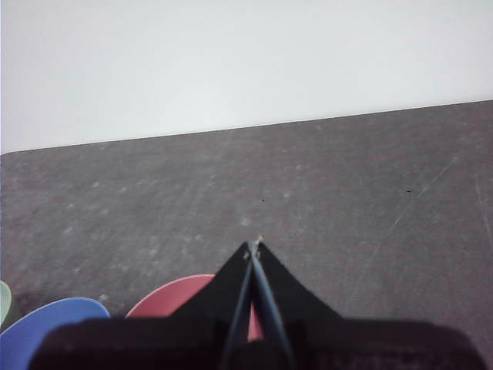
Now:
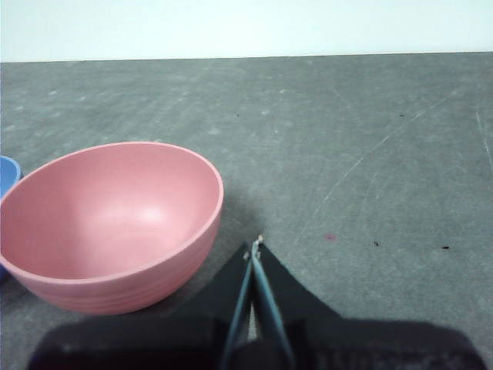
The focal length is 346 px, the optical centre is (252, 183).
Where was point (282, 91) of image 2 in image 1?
[298, 167]
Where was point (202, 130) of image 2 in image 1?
[234, 221]
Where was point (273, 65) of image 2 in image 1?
[285, 134]
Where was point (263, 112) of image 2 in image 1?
[285, 195]
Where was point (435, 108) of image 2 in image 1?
[438, 180]
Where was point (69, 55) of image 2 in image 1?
[101, 137]
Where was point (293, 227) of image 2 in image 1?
hidden
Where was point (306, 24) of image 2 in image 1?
[311, 93]
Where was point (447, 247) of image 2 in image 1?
hidden
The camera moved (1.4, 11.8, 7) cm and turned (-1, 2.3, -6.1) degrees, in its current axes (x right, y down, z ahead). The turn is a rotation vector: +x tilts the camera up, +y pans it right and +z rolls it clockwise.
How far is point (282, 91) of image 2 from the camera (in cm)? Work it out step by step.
Same point in image 1: (298, 167)
Lens distortion: small
Without the rotation = (298, 167) rotated by (1, -2.3, 6.1) degrees = (286, 165)
Parallax in y = 165 − 91 = 74 px
Pixels from centre = 165 − 183 = -18 px
Depth = (focal length × move down − pixels from centre × move ahead) / parallax = (346 × 11.8 − (-18) × 7) / 74 = (4082.8 − (-126)) / 74 = 4208.8 / 74 = 56.9 cm
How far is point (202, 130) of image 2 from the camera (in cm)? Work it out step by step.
Same point in image 1: (234, 221)
Lens distortion: small
Without the rotation = (234, 221) rotated by (1, -2.3, 6.1) degrees = (216, 212)
Parallax in y = 212 − 130 = 82 px
Pixels from centre = 212 − 183 = 29 px
Depth = (focal length × move down − pixels from centre × move ahead) / parallax = (346 × 11.8 − 29 × 7) / 82 = (4082.8 − 203) / 82 = 3879.8 / 82 = 47.3 cm
